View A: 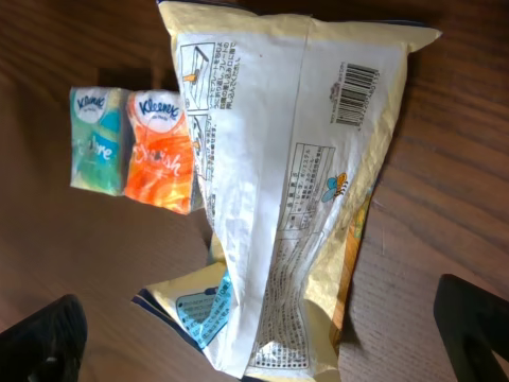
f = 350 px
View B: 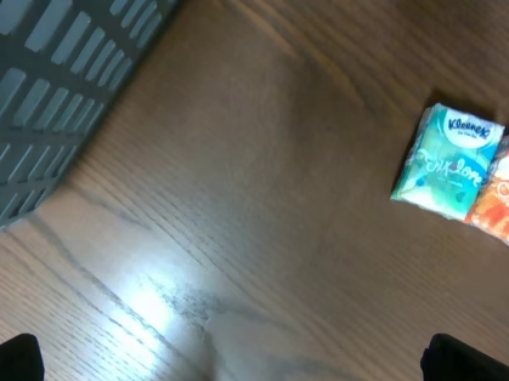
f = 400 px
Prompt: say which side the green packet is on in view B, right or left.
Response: right

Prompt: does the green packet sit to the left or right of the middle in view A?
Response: left

